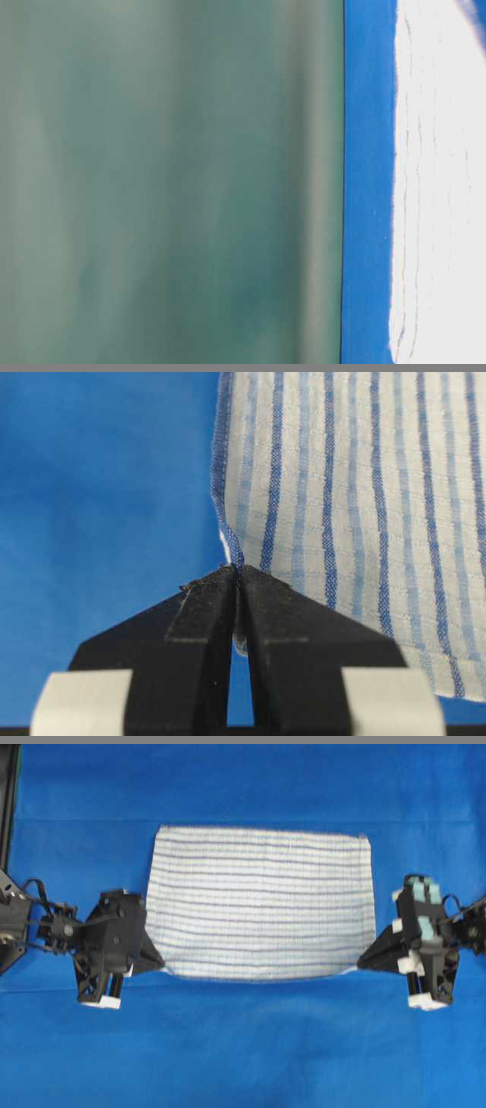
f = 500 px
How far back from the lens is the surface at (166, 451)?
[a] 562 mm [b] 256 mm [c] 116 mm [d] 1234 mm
[b] 256 mm
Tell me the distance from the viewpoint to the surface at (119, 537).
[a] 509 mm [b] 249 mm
[b] 249 mm
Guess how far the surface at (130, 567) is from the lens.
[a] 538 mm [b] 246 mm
[b] 246 mm
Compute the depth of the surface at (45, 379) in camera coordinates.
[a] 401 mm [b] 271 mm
[b] 271 mm
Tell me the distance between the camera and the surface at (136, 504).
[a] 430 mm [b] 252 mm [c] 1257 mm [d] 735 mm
[b] 252 mm
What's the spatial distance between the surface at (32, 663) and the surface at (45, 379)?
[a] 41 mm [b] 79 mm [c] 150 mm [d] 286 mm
[c] 150 mm
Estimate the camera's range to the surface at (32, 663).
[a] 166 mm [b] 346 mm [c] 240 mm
[c] 240 mm
